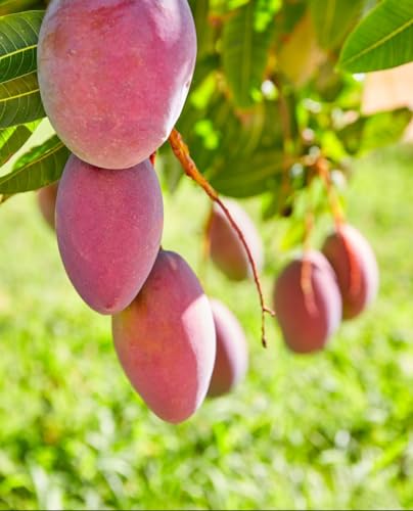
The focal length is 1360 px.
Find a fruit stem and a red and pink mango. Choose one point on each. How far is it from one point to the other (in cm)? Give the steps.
Fruit stem: pixel (216, 198), depth ~ 94.6 cm
Red and pink mango: pixel (168, 340), depth ~ 100.1 cm
Gap across the image ~ 10.8 cm
Depth gap = 100.1 - 94.6 = 5.5 cm
Straight-line distance = sqrt(gap across the image**2 + depth gap**2) = sqrt(10.8**2 + 5.5**2) = 12.1 cm
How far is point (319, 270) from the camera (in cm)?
145.3
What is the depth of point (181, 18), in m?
0.858
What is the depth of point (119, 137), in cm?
85.1
